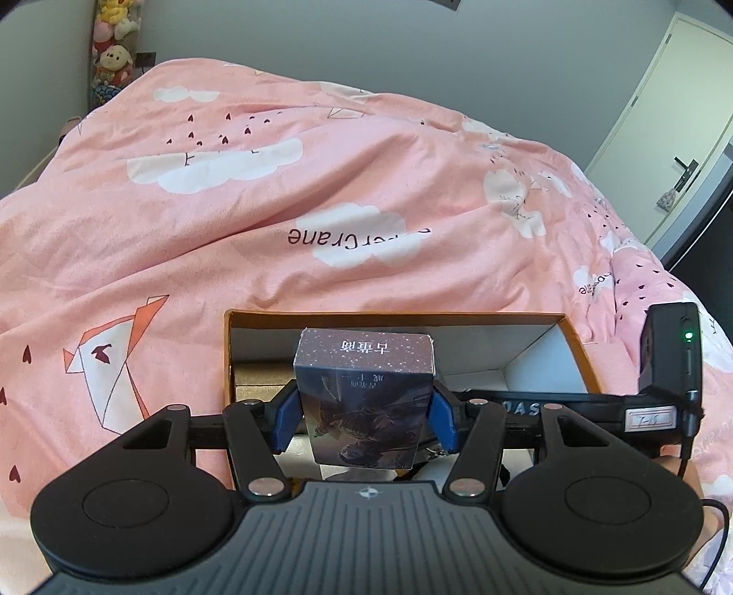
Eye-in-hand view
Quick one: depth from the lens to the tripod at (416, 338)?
tripod not found
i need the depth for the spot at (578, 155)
1.99 m
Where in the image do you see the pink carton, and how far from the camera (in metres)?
not in frame
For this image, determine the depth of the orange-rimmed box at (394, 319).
0.23 m
